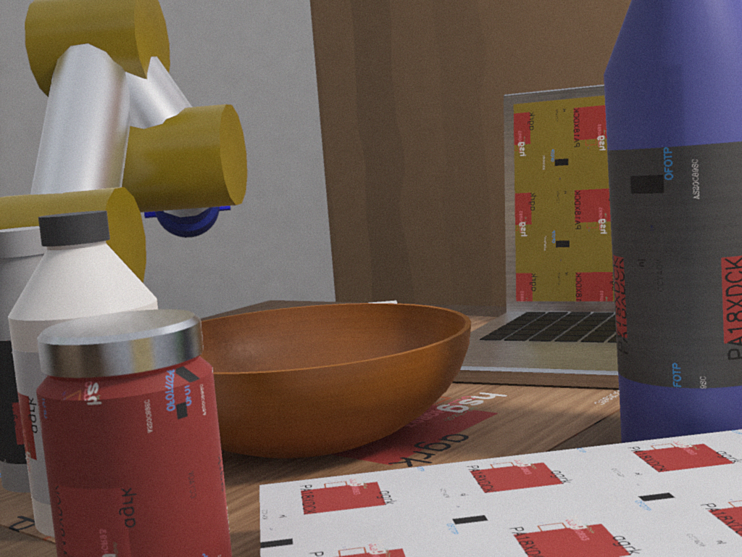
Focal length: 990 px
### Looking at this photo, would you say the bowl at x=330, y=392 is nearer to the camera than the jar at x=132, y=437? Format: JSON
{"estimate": false}

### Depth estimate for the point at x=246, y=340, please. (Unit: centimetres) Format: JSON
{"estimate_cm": 64}

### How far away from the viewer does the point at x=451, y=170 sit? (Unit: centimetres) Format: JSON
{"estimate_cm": 111}

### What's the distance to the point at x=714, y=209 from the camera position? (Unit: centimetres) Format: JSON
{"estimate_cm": 44}

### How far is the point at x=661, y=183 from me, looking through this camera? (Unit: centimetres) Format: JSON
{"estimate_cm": 44}

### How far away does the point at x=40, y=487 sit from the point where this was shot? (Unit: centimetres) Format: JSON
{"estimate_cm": 44}

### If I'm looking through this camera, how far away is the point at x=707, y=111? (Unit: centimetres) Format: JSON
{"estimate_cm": 43}

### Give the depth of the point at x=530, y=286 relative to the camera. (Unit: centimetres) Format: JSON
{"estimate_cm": 83}

